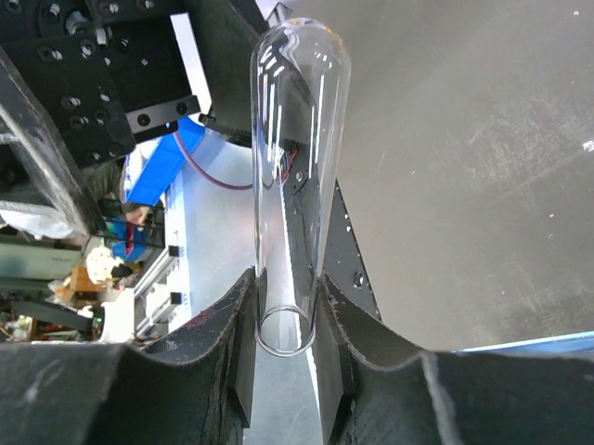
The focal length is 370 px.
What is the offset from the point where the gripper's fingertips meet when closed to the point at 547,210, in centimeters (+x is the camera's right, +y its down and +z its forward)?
(20.5, -3.2, 14.1)

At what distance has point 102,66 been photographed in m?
0.145

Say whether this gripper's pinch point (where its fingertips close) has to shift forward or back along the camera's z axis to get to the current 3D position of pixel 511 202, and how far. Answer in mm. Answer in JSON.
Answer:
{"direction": "forward", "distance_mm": 163}

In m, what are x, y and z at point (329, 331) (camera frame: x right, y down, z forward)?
(0.008, 0.026, 0.088)

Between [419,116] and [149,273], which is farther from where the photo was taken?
[149,273]

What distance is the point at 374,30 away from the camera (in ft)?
1.576

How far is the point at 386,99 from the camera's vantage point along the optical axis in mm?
445

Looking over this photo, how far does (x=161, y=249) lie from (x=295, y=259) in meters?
3.606

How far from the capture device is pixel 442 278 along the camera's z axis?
1.155ft

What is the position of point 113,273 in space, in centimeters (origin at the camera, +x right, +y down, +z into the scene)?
(-184.1, 47.6, 363.2)

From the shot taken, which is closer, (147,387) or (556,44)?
(147,387)

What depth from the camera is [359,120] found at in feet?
1.562

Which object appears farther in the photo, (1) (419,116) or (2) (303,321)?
(1) (419,116)

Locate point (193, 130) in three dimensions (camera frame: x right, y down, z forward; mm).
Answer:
(-247, -228, 866)

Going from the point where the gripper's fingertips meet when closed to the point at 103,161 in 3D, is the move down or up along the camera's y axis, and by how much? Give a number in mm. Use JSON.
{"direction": "up", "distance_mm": 48}

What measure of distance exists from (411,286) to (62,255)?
188.92 inches

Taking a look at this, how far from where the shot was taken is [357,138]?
0.474 meters

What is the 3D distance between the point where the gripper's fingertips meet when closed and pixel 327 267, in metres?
0.330

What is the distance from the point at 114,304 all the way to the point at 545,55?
3.534ft

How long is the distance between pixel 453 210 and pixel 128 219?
3.444 m

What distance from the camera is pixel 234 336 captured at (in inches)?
3.31

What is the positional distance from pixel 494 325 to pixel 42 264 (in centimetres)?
490.1

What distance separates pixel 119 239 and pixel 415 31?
11.207 ft

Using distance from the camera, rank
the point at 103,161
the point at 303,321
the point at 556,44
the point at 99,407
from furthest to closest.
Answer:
the point at 556,44
the point at 103,161
the point at 303,321
the point at 99,407

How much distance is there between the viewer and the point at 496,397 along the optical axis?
3.1 cm

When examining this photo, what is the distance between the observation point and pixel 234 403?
0.078 metres

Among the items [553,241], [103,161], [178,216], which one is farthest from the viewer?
[178,216]
